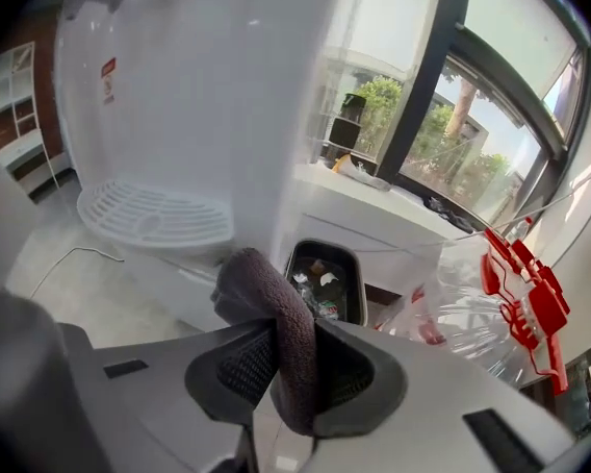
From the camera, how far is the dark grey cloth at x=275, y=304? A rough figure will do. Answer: It's roughly 9 centimetres from the lens.
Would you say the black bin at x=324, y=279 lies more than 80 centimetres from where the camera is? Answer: no
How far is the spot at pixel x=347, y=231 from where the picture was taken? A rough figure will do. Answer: Around 45 centimetres.
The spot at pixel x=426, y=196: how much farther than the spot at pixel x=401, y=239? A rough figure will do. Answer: That's about 15 centimetres.
